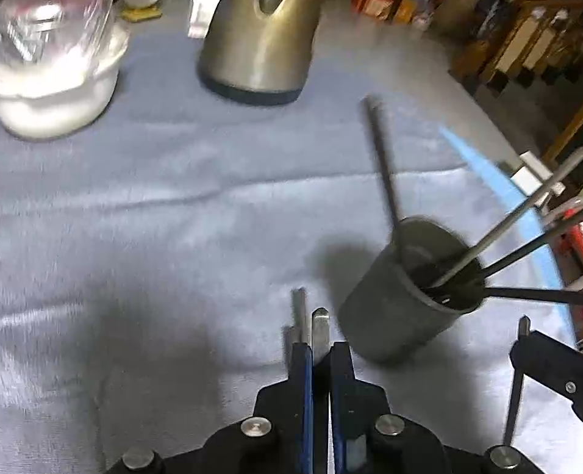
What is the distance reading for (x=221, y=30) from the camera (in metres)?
0.413

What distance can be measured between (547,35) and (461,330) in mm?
3346

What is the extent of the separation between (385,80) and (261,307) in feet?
7.617

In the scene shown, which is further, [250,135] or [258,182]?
[250,135]

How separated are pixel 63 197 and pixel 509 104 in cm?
301.9

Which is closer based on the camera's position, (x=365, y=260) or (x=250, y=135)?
(x=365, y=260)

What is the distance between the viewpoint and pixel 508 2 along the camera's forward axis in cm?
212.3

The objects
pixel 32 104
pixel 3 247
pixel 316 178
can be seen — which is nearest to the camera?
pixel 3 247

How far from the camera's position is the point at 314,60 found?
24.93 inches

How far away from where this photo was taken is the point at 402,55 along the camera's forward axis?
2779 mm

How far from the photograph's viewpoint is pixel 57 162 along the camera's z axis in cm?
32.7

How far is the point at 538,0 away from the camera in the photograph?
79.79 inches

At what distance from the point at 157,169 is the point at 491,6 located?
303.7 cm

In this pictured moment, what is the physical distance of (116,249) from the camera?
28.6 cm

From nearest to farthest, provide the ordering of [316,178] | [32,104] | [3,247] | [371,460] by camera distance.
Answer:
[371,460] < [3,247] < [32,104] < [316,178]

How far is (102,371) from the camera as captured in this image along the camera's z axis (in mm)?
221

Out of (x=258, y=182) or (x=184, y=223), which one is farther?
(x=258, y=182)

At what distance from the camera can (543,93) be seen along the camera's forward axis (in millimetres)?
2434

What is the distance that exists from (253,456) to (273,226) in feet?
0.932

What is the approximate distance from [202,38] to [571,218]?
0.621 m

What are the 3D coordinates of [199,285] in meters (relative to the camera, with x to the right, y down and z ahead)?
(-0.072, 0.037, 0.288)

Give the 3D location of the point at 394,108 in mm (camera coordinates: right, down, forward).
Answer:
(169, -217, 588)

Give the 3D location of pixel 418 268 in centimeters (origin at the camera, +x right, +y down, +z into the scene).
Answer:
(9.8, 2.4, 27.7)
